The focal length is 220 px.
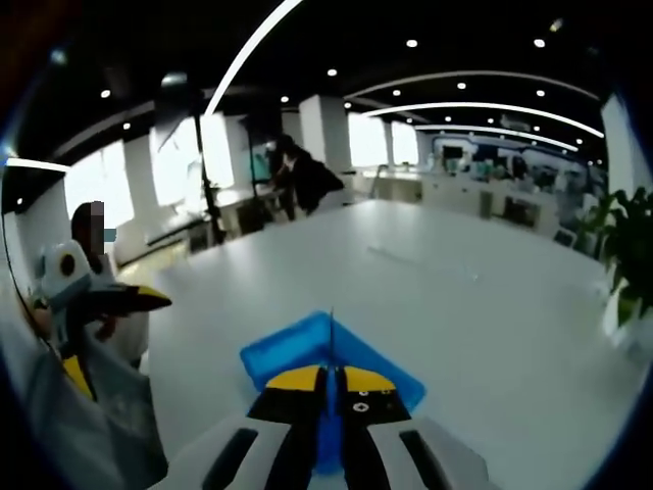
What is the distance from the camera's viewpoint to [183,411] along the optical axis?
17.7cm

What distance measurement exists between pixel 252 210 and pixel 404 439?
2667 mm

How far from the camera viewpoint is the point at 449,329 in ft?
0.94

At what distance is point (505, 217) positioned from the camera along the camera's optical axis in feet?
9.08

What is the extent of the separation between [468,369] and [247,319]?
0.36 meters

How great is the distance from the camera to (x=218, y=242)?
2.965ft

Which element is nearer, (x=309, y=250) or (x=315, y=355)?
(x=315, y=355)

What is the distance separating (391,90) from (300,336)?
477.8cm

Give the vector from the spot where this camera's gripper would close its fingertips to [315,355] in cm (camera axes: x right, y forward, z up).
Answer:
(-2.1, 14.4, -6.5)

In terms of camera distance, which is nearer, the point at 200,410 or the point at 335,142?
the point at 200,410

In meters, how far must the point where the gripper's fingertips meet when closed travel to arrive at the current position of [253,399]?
0.17

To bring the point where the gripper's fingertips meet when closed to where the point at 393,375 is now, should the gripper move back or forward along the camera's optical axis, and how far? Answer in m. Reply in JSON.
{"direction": "forward", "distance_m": 0.062}

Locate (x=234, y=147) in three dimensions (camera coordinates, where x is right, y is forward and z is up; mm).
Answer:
(-1809, 3449, 2170)

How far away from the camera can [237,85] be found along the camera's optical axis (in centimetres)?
240.5

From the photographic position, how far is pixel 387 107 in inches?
155.71

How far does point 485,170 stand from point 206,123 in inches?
226.67

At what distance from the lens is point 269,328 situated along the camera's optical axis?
0.33 meters

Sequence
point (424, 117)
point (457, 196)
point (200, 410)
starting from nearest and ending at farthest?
point (200, 410) → point (457, 196) → point (424, 117)

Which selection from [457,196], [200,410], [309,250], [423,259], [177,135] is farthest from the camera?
[177,135]

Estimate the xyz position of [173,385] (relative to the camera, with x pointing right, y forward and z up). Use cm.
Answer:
(-22.2, 21.3, -17.9)

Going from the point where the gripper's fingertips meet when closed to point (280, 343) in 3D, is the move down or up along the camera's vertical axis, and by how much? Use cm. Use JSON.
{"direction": "down", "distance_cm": 4.0}

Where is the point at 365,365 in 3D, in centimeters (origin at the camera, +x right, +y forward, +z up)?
(4.2, 22.3, -11.9)

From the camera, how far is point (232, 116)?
3.17 m

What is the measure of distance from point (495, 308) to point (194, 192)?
1.03 metres

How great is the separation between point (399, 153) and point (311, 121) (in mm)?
2799

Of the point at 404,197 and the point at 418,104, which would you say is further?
the point at 418,104

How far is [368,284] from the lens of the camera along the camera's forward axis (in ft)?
1.40
